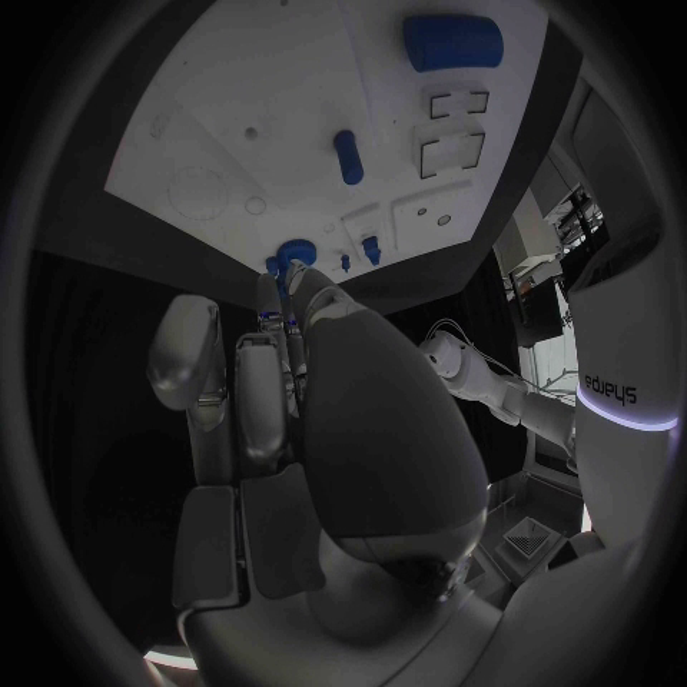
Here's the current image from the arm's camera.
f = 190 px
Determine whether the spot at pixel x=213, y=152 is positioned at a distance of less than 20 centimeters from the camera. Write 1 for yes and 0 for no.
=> 1
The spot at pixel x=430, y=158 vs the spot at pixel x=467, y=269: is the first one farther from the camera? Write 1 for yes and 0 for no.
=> 0
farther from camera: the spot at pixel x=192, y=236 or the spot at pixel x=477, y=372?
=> the spot at pixel x=477, y=372
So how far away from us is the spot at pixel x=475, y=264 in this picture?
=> roughly 44.6 centimeters
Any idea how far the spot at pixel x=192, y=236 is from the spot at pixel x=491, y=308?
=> roughly 172.1 centimeters
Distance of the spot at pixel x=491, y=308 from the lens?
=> roughly 121.5 centimeters
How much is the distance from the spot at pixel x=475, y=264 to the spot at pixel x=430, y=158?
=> roughly 43.3 centimeters
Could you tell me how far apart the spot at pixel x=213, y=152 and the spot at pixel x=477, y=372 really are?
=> roughly 59.8 centimeters
